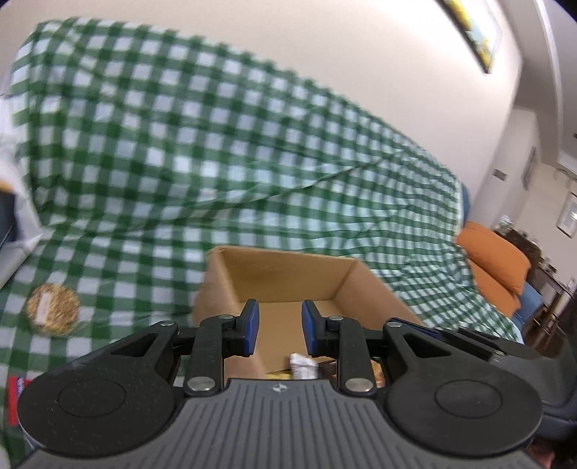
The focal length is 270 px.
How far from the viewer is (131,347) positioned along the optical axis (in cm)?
7.4

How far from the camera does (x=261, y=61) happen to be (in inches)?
20.52

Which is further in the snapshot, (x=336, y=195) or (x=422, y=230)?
(x=422, y=230)

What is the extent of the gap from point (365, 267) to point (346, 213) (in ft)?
1.019

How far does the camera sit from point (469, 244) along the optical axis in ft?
3.713

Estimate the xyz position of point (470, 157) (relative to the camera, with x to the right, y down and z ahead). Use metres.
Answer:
(1.229, -0.543, 1.371)

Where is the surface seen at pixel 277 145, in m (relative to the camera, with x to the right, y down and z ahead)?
(-0.010, -0.221, 0.595)

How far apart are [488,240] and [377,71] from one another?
1.012 meters

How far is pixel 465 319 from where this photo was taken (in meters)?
0.741

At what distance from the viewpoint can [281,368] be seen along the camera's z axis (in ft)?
1.097

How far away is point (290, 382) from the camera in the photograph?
0.061m

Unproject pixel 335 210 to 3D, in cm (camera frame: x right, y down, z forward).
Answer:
(14.9, -8.5, 73.5)

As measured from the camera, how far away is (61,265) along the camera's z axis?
0.319 meters

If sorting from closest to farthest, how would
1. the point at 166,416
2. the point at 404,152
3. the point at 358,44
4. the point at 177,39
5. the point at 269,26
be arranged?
the point at 166,416, the point at 177,39, the point at 269,26, the point at 358,44, the point at 404,152

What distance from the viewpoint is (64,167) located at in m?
0.358

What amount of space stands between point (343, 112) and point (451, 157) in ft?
3.257

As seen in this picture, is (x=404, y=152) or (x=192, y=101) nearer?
(x=192, y=101)

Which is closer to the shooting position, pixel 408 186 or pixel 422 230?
pixel 408 186

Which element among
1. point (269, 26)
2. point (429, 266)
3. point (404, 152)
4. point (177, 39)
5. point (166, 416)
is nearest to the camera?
point (166, 416)

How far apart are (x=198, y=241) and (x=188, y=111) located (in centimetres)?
27.1

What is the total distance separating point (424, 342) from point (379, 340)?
18 millimetres

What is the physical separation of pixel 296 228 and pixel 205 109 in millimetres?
358

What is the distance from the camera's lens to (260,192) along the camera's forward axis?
0.579 metres
